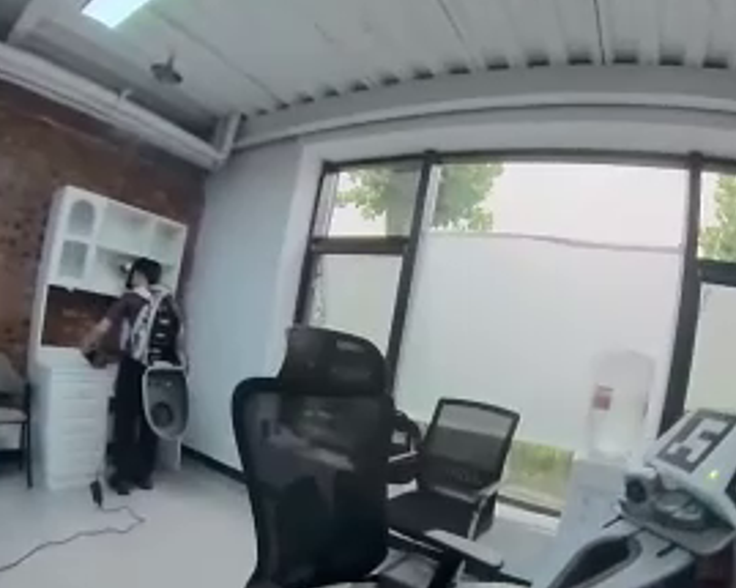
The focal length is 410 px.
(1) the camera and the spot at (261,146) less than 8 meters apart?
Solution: Yes.
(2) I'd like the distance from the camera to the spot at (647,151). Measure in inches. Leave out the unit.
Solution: 85.8
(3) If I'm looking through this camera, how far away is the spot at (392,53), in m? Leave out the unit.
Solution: 2.453
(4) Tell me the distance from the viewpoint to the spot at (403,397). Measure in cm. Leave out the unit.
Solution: 272.0
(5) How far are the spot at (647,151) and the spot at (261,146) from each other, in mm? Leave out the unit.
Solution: 2912
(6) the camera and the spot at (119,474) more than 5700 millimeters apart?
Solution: No.
